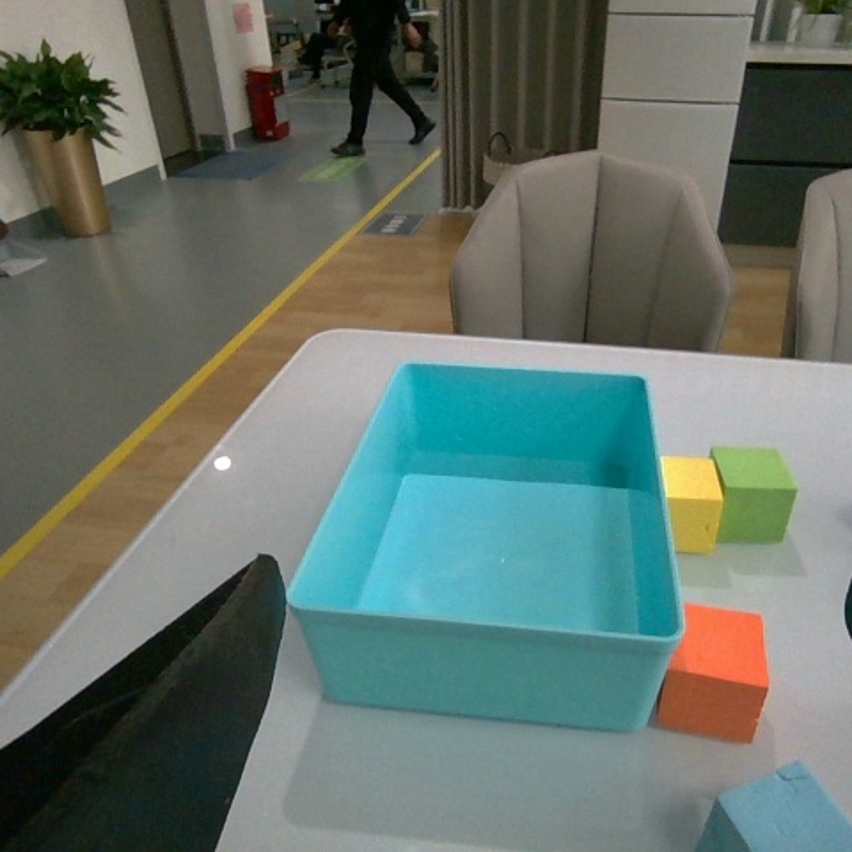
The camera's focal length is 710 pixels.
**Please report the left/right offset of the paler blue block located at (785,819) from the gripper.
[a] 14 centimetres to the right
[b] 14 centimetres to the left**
[a]

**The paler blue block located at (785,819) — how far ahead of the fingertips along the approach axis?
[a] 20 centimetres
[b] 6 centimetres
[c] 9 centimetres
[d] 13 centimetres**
[d]

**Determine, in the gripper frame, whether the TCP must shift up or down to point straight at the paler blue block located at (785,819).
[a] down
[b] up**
[a]

